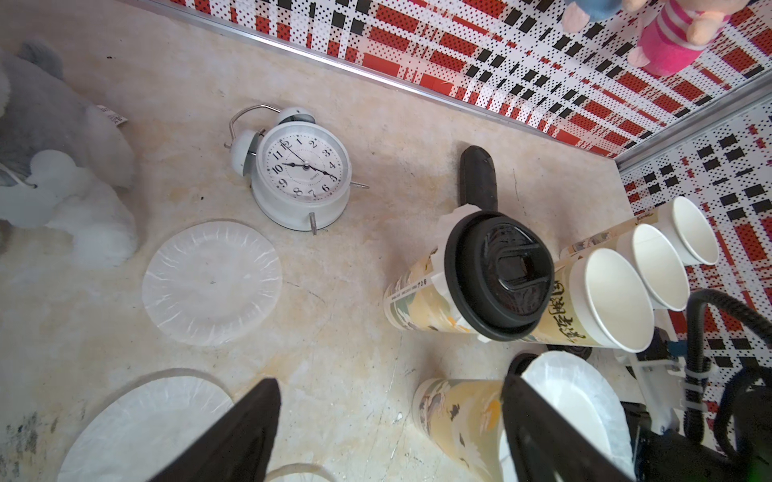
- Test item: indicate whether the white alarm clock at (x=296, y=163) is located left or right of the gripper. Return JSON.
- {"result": "left"}
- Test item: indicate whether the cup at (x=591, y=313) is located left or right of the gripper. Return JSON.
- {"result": "right"}
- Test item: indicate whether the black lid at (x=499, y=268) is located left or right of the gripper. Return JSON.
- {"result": "right"}
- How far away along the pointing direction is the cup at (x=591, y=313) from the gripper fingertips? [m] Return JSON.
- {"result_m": 0.116}
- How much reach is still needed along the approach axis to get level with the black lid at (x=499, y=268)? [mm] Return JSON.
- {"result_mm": 95}
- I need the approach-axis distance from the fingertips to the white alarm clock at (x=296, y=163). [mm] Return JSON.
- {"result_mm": 250}
